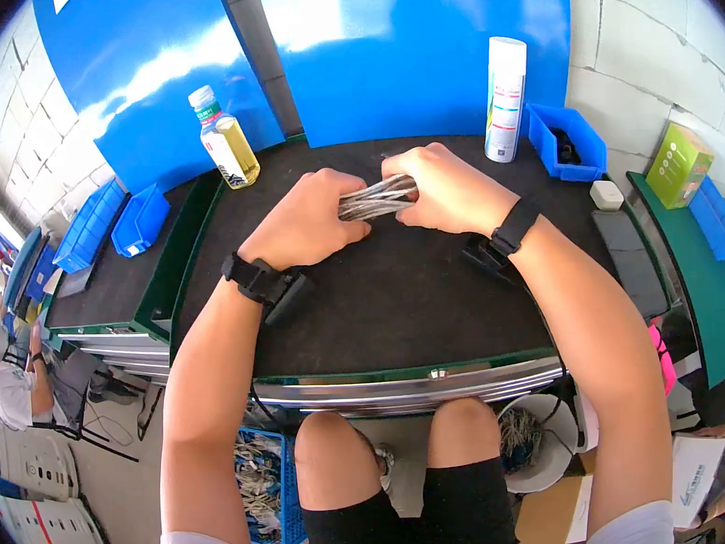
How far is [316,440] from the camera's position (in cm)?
45.3

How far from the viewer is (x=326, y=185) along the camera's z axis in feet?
0.880

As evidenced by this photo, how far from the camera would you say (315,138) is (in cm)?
48.7

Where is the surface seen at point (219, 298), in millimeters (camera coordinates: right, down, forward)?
(-132, 24, 240)

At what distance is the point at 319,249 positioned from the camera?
0.273 m

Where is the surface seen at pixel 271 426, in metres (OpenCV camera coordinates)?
(-0.326, 0.549, 0.883)

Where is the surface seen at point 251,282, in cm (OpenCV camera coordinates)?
(-9.7, 0.9, 23.9)

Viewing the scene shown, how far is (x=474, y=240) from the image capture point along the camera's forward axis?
0.917ft

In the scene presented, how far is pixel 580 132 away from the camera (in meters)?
0.326

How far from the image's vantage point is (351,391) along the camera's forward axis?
442 millimetres

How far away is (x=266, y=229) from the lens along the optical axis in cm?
25.7

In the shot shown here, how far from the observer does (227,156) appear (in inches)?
16.79
